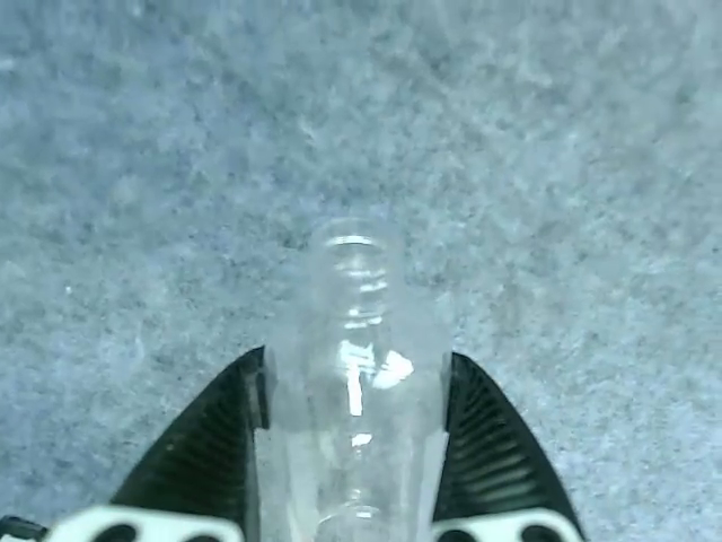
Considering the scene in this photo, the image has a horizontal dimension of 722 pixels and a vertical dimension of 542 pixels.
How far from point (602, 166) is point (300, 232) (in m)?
0.08

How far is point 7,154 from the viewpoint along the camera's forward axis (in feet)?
0.41

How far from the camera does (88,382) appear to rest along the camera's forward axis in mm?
145

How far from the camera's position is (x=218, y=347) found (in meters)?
0.14

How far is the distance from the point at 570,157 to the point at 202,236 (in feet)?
0.32

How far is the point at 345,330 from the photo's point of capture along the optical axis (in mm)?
133

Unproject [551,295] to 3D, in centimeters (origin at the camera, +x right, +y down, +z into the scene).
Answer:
(5.0, 0.7, 14.5)

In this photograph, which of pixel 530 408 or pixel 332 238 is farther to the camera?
pixel 530 408

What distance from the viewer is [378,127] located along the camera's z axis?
0.13 metres

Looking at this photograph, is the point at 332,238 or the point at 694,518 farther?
the point at 694,518

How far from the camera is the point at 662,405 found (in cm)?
16.0

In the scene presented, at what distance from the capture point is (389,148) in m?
0.13

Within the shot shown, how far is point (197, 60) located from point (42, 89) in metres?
0.04

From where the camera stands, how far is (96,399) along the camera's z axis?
0.481 feet

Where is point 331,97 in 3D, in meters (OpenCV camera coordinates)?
(-0.011, -0.042, 0.124)

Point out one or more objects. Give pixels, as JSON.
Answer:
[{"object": "uncapped clear bottle", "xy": [355, 328]}]

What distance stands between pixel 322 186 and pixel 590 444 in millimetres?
117

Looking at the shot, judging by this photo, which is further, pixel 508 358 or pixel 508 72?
pixel 508 358
